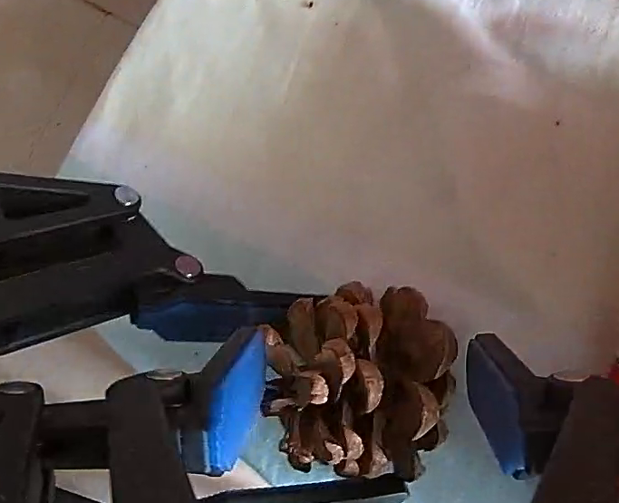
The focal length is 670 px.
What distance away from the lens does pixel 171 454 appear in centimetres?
7.6

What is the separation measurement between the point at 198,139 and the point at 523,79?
11.5cm

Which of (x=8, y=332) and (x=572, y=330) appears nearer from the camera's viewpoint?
(x=8, y=332)

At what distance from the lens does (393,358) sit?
6.11 inches

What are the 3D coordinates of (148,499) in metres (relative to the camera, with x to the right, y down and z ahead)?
(-0.017, 0.026, 0.066)

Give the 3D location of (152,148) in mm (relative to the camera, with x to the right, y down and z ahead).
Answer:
(-59, -38, 247)

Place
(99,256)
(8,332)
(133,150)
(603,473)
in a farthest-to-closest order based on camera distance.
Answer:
(133,150) > (99,256) > (8,332) > (603,473)

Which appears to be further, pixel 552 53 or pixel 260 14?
pixel 260 14

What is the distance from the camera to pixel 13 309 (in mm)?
142

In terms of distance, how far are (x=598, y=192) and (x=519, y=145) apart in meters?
0.027

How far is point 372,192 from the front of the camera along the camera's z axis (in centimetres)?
20.5

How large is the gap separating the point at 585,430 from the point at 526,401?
15mm

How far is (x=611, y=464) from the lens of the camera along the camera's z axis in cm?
6.6

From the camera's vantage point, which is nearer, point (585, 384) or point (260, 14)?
point (585, 384)

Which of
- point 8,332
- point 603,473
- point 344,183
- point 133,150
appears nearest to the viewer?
point 603,473

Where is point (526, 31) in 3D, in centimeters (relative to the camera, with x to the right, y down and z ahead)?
(6.5, -6.5, 18.8)

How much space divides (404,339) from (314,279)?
0.200 feet

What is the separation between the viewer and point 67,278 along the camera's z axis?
154 millimetres

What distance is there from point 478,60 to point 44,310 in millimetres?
141

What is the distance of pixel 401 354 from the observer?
154 millimetres

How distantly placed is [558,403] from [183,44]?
20.6 centimetres

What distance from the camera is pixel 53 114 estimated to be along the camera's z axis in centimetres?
139.0

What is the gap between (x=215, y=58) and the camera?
239 millimetres
